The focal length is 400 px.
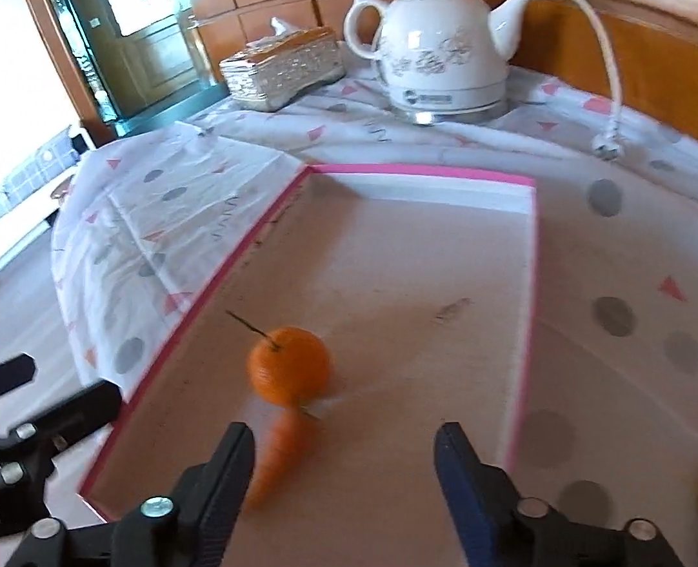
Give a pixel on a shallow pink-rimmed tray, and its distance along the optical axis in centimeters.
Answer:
(530, 293), 18.9 centimeters

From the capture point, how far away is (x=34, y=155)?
1587 mm

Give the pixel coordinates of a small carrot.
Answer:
[282, 455]

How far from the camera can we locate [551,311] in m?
0.212

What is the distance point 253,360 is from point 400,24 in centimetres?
38.3

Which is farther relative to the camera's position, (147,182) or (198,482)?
(147,182)

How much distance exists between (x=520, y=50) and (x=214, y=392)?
522 mm

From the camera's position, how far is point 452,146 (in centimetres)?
34.5

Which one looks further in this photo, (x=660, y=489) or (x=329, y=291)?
(x=329, y=291)

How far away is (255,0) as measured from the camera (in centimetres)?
79.7

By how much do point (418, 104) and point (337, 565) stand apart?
0.435 m

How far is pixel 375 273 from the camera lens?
0.259 m

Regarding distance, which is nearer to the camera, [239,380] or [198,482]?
[198,482]

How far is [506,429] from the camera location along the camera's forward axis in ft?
0.514

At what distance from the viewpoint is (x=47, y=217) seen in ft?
5.880

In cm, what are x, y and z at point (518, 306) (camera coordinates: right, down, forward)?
(9.9, 1.2, 21.7)

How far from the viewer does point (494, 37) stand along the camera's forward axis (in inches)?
13.72

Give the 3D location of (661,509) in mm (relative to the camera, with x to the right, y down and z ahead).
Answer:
(151, 102, 121)

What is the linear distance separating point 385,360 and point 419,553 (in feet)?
0.335

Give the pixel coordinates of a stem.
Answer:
[255, 329]
